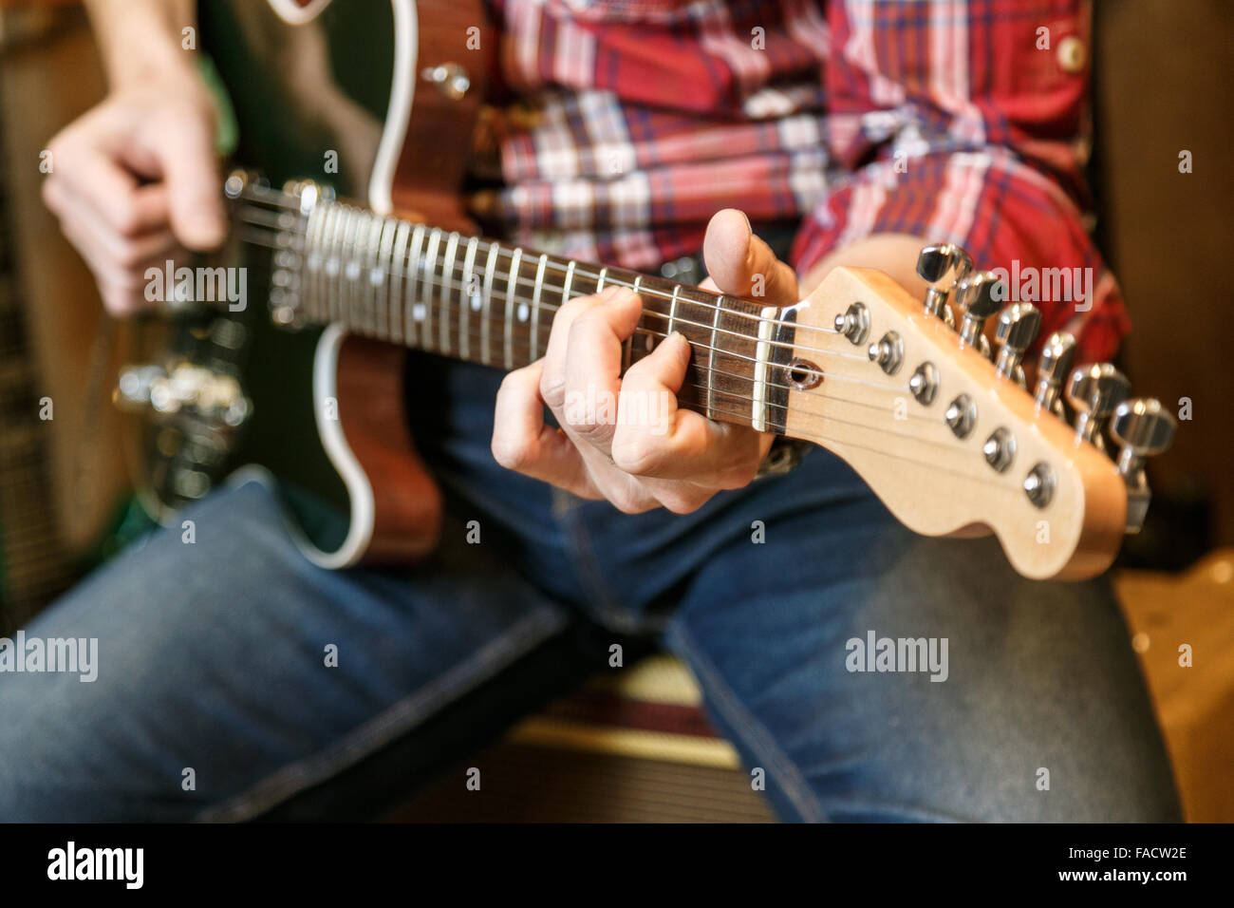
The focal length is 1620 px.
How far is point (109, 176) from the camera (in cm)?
84.5
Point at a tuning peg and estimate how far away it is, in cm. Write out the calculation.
Position in the image: (1136, 446)
Edge pixels: (1133, 531), (1143, 398)
Span in the image = √((1143 - 1133)² + (531 - 398)²) = 133 px
Physical span ≈ 4.1 cm
Distance = focal length × physical span / span in the image = 1620 × 4.1 / 133 = 49.9 cm
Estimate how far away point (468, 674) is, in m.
0.81
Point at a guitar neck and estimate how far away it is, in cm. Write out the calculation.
Position in the image: (513, 304)
Edge pixels: (268, 241), (782, 364)
Span in the image = √((782 - 268)² + (364 - 241)²) = 529 px
Physical span ≈ 22.5 cm
Distance = focal length × physical span / span in the image = 1620 × 22.5 / 529 = 68.9 cm
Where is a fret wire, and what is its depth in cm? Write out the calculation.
Position in the image: (712, 353)
Edge pixels: (708, 413), (720, 296)
Span in the image = √((720 - 708)² + (413 - 296)²) = 118 px
Physical span ≈ 4.2 cm
Distance = focal length × physical span / span in the image = 1620 × 4.2 / 118 = 57.7 cm
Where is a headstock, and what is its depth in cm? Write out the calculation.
Position in the image: (970, 416)
Edge pixels: (796, 309), (1140, 520)
Span in the image = √((1140 - 796)² + (520 - 309)²) = 404 px
Physical span ≈ 13.1 cm
Distance = focal length × physical span / span in the image = 1620 × 13.1 / 404 = 52.5 cm
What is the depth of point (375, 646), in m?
0.79
